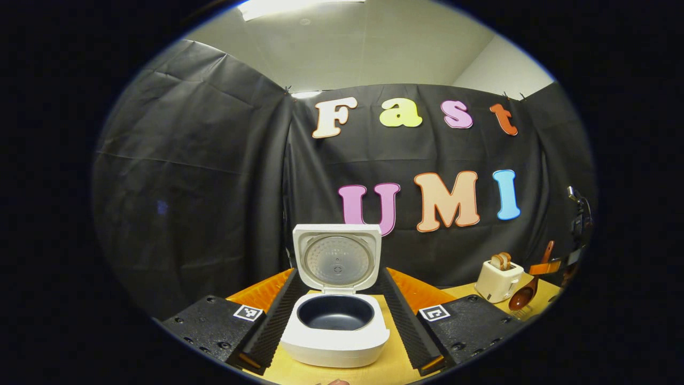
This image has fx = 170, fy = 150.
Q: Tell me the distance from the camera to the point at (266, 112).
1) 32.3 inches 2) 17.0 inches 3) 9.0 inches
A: 1
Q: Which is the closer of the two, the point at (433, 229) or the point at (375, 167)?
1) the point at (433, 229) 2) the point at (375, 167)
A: 1
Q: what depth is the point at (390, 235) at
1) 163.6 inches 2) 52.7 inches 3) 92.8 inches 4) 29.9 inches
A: 4
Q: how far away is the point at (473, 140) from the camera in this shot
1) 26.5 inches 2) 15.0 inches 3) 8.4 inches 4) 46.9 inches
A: 1
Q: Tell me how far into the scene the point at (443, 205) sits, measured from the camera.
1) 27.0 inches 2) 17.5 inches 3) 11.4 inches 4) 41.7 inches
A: 1
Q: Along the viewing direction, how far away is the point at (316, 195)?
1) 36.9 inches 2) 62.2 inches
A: 1
